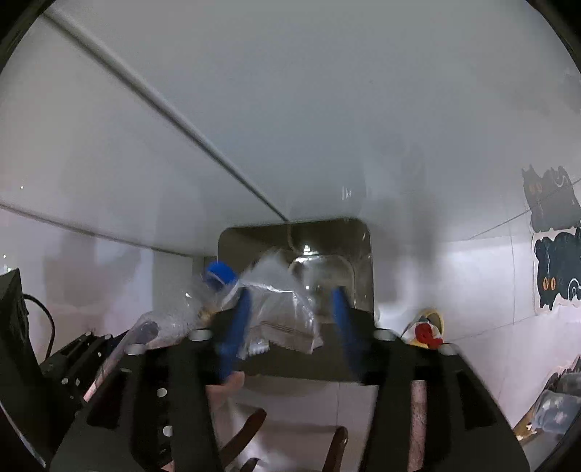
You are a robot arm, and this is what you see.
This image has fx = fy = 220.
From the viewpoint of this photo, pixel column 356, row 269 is 23.2 cm away.
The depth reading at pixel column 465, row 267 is 45.6 cm.
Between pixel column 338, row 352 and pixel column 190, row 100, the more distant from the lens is pixel column 338, row 352.
